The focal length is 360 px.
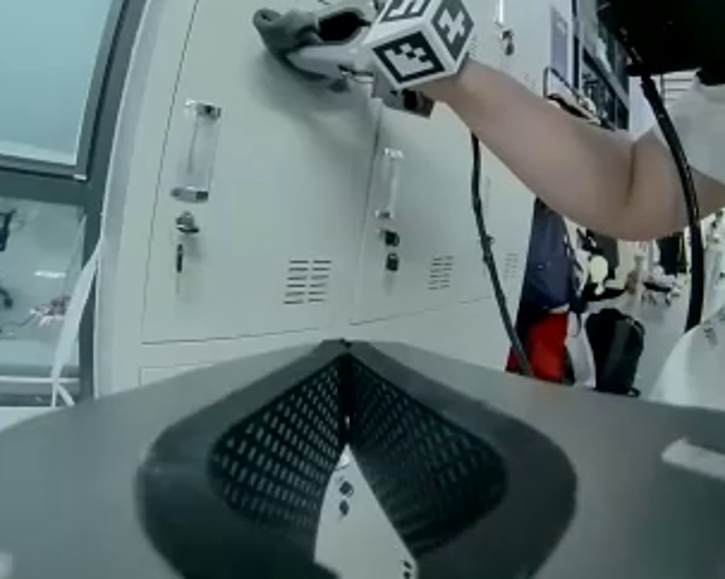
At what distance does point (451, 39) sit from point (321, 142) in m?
0.23

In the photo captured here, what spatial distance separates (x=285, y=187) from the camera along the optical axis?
0.43m

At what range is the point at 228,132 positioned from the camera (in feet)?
1.17

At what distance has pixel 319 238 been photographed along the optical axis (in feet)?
1.58

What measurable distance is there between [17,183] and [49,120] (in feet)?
0.62

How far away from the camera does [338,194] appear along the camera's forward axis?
48.1 cm

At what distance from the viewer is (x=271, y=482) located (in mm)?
89

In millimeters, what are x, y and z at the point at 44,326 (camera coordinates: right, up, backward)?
(-939, -179, -909)

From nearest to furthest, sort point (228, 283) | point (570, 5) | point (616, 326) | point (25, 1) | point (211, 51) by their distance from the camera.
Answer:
1. point (211, 51)
2. point (228, 283)
3. point (25, 1)
4. point (616, 326)
5. point (570, 5)

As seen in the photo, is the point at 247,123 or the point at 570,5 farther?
the point at 570,5

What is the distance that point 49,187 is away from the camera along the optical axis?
29.00 inches

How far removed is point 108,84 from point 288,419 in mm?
1057

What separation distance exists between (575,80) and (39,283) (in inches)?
148.05

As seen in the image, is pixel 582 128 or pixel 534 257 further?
pixel 534 257

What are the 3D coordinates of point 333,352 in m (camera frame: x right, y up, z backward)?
(-0.008, -0.019, -0.113)

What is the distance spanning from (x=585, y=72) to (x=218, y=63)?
4.10 metres

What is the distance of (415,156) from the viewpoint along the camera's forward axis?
21.98 inches

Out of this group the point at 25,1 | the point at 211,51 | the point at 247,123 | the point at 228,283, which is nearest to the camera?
the point at 211,51

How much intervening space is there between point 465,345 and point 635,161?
22.23 inches

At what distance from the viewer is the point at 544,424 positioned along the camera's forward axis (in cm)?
7.7

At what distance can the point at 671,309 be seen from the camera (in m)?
3.44

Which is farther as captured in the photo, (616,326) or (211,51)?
(616,326)

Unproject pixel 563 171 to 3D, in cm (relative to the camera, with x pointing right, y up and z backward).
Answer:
(21.5, 11.3, -34.1)
